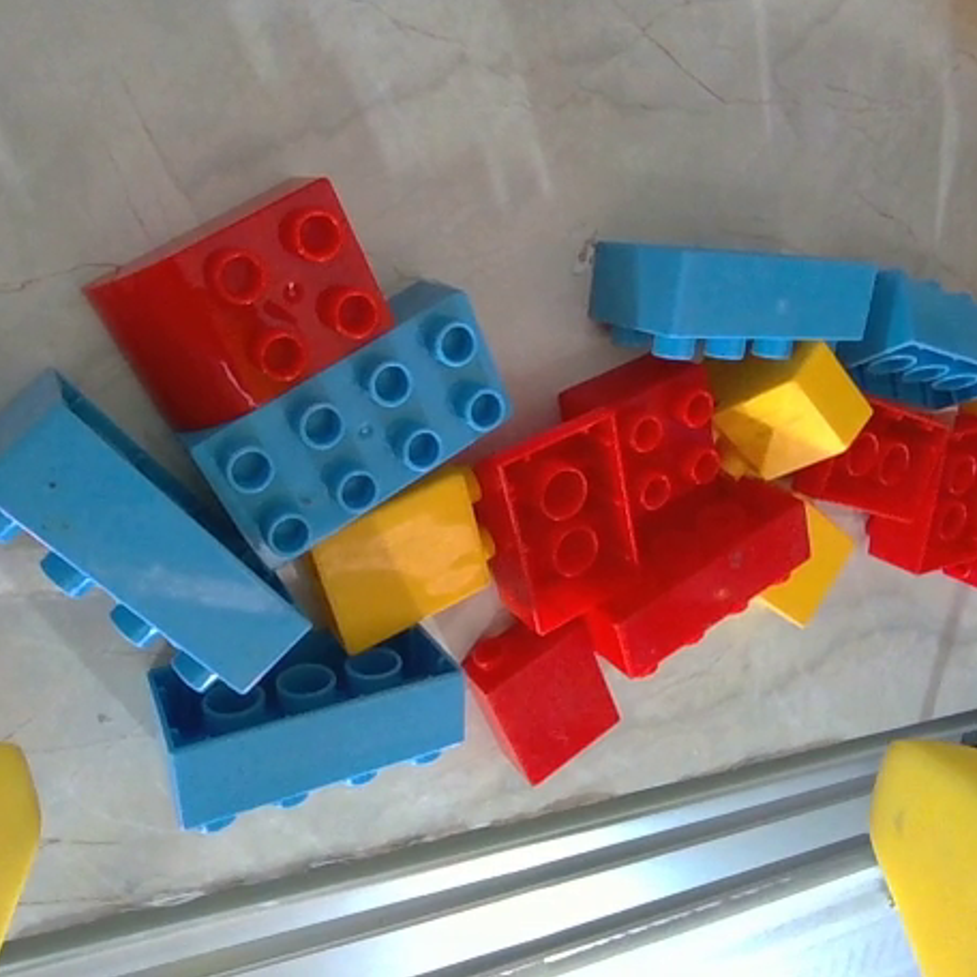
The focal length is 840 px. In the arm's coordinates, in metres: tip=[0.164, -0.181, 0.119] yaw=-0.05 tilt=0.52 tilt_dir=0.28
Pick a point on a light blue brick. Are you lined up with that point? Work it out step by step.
Light blue brick: at (937, 350)
Where the gripper would land: (246, 546)
Gap right in the picture ≈ 0.183 m
Gap up in the picture ≈ 0.025 m
Picture right, in the arm's axes = (cos(yaw), sin(yaw)) = (cos(-0.05), sin(-0.05)) = (0.999, -0.050)
Picture up, in the arm's axes = (-sin(yaw), cos(yaw)) = (0.050, 0.999)
Move = gap right * picture right + gap up * picture up = 0.183 * (0.999, -0.050) + 0.025 * (0.050, 0.999) = (0.184, 0.016) m
Goal = tip + move = (0.164, -0.181) + (0.184, 0.016) = (0.348, -0.165) m
Length of the move = sqrt(0.184^2 + 0.016^2) = 0.185 m
Lined up (within 0.02 m)? 0.185 >= 0.02, so no
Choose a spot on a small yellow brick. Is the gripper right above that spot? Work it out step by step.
Small yellow brick: at (408, 562)
Where the gripper would land: (246, 546)
Gap right in the picture ≈ 0.038 m
Gap up in the picture ≈ -0.014 m
Picture right, in the arm's axes = (cos(yaw), sin(yaw)) = (cos(-0.05), sin(-0.05)) = (0.999, -0.050)
Picture up, in the arm's axes = (-sin(yaw), cos(yaw)) = (0.050, 0.999)
Move = gap right * picture right + gap up * picture up = 0.038 * (0.999, -0.050) + (-0.014) * (0.050, 0.999) = (0.037, -0.016) m
Goal = tip + move = (0.164, -0.181) + (0.037, -0.016) = (0.201, -0.197) m
Length of the move = sqrt(0.037^2 + (-0.016)^2) = 0.040 m
Lined up (within 0.02 m)? 0.040 >= 0.02, so no
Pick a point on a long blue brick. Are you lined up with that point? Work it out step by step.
Long blue brick: at (333, 718)
Where the gripper would land: (246, 546)
Gap right in the picture ≈ 0.014 m
Gap up in the picture ≈ -0.039 m
Picture right, in the arm's axes = (cos(yaw), sin(yaw)) = (cos(-0.05), sin(-0.05)) = (0.999, -0.050)
Picture up, in the arm's axes = (-sin(yaw), cos(yaw)) = (0.050, 0.999)
Move = gap right * picture right + gap up * picture up = 0.014 * (0.999, -0.050) + (-0.039) * (0.050, 0.999) = (0.012, -0.040) m
Goal = tip + move = (0.164, -0.181) + (0.012, -0.040) = (0.176, -0.221) m
Length of the move = sqrt(0.012^2 + (-0.040)^2) = 0.042 m
Lined up (within 0.02 m)? 0.042 >= 0.02, so no
